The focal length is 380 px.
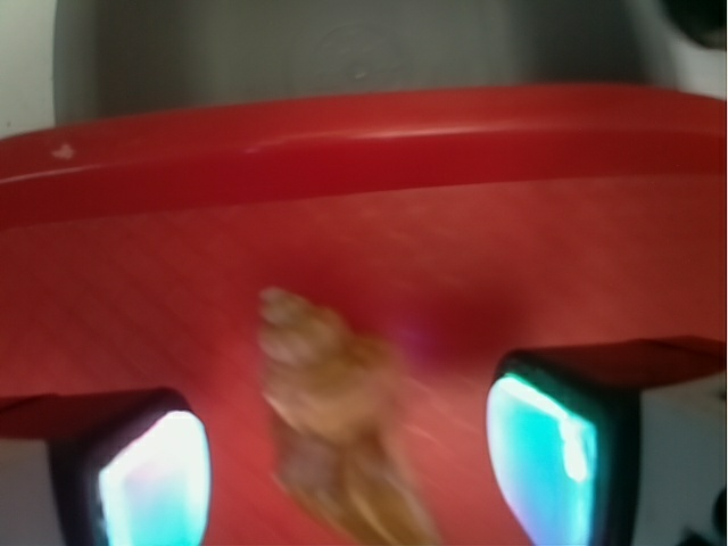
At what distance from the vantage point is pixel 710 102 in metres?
0.087

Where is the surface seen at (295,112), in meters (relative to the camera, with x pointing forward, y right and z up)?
(0.080, -0.011, 0.036)

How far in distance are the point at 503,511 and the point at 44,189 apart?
140mm

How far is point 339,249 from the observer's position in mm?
94

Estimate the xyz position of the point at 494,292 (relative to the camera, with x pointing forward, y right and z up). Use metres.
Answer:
(0.097, 0.038, -0.004)

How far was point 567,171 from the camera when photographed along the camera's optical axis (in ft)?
0.315

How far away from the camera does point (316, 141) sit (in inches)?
3.19

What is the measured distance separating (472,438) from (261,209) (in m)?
0.080

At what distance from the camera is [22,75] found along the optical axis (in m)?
0.095

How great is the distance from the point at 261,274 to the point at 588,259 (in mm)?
86

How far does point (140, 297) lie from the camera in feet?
0.300

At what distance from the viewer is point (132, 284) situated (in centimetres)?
9.1

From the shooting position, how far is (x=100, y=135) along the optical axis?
7.7cm

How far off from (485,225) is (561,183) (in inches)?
0.97

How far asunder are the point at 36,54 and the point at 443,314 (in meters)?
0.134

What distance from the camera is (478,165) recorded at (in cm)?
9.2

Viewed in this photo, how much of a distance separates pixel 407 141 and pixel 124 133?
62mm

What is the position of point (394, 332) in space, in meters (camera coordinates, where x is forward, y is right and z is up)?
(0.095, 0.012, -0.014)
